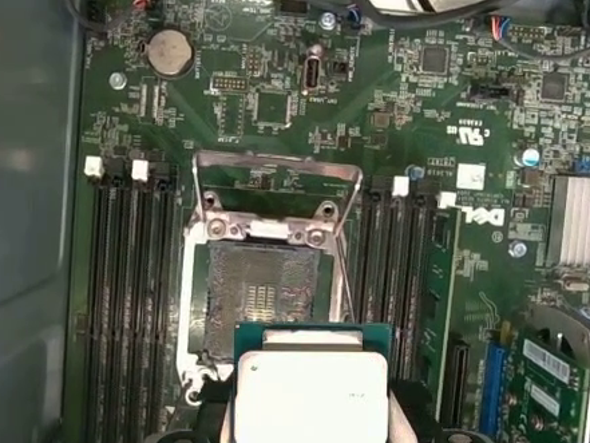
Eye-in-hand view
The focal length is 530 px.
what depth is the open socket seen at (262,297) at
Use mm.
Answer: ~252 millimetres.
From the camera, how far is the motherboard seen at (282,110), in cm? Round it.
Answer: ~25 centimetres.
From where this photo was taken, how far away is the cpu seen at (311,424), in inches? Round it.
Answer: ~6 inches.
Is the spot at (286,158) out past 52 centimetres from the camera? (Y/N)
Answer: N.
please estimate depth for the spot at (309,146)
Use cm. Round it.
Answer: ~25 centimetres.
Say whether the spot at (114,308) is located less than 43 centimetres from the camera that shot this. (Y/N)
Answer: Y.
